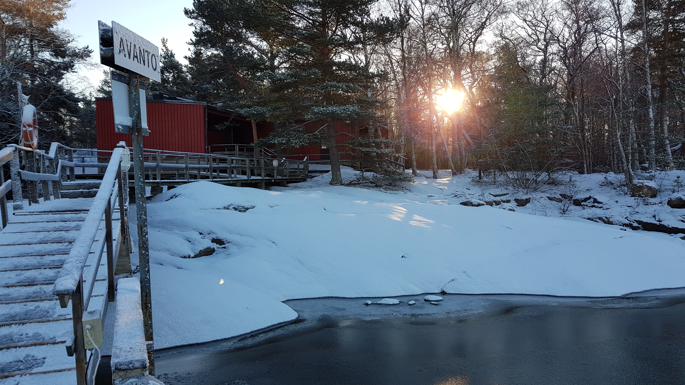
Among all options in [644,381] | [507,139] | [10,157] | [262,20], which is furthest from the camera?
[507,139]

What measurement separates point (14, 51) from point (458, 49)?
21790 millimetres

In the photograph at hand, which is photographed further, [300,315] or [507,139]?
[507,139]

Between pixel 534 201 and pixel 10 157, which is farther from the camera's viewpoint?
pixel 534 201

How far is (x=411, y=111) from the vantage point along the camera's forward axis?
2702 cm

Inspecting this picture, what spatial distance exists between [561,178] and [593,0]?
31.4 ft

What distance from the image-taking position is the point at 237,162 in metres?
20.9

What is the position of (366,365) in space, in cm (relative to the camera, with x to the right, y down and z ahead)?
(27, 198, 469)

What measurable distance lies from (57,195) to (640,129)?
997 inches

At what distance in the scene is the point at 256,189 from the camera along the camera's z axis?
13805mm

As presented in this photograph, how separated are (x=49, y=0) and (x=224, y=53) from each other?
8968 millimetres

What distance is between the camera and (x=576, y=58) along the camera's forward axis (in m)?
22.1

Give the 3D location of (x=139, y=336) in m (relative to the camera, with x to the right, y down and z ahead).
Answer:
(-1.36, 0.97, 2.74)

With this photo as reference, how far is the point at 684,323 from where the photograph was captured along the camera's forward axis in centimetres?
594

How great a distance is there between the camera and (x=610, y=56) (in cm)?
2017

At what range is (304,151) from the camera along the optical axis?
27.7 m

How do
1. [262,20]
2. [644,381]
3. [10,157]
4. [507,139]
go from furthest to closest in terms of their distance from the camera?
[507,139], [262,20], [10,157], [644,381]

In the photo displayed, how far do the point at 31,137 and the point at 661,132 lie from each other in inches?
913

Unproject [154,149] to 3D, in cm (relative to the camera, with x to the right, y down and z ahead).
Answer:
(-787, -180, 1711)

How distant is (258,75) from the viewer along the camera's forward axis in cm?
2061

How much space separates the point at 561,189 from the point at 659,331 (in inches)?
515

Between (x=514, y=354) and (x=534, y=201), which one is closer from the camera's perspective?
(x=514, y=354)

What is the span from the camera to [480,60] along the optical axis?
81.8ft
